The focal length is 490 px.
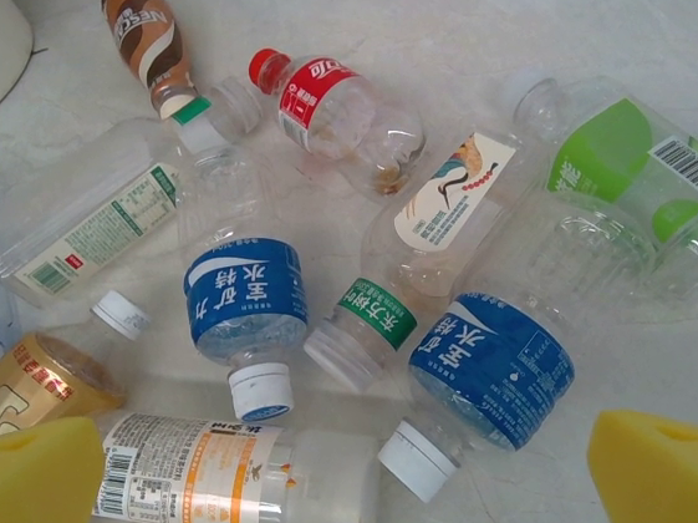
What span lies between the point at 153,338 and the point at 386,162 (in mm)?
185

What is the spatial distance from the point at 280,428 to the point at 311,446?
21mm

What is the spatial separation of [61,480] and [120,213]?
0.847ft

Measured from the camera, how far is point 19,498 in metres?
0.07

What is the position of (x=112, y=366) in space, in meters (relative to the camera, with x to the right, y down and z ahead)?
(-0.147, 0.065, 0.299)

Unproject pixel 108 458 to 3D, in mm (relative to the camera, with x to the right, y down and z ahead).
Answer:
(-111, 91, 223)

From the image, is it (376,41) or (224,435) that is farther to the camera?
(376,41)

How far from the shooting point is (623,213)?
247 mm

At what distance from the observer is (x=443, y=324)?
0.23m

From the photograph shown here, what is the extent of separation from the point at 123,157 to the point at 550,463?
30.4 centimetres

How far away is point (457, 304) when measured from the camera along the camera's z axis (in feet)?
0.77

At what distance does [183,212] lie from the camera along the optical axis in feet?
0.97

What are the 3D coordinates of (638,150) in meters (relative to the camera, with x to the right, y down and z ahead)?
(0.146, -0.056, 0.248)

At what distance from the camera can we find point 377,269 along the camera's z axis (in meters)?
0.26

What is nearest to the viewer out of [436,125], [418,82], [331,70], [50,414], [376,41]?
[50,414]

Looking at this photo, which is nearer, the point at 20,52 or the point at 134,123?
the point at 134,123

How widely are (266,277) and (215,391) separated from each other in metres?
0.09

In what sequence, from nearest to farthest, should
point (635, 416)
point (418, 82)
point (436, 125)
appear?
point (635, 416)
point (436, 125)
point (418, 82)

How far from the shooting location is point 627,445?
0.08m

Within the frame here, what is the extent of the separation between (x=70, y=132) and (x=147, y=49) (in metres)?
0.11

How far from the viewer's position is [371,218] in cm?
32.6

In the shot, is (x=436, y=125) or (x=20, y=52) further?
(x=20, y=52)

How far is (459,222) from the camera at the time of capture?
24.6 cm
